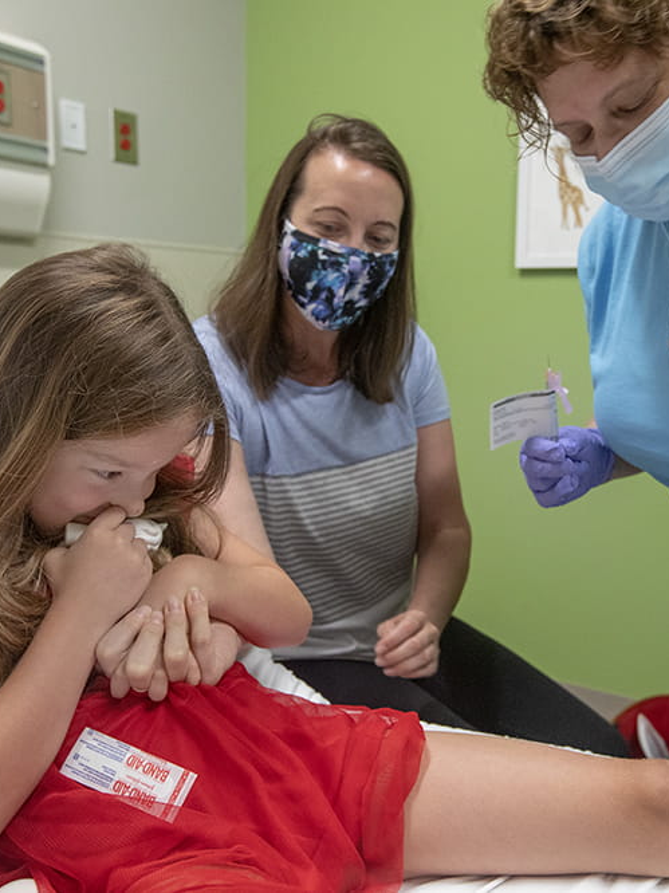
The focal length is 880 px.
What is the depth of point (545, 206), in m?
2.244
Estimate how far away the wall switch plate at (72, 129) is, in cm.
215.2
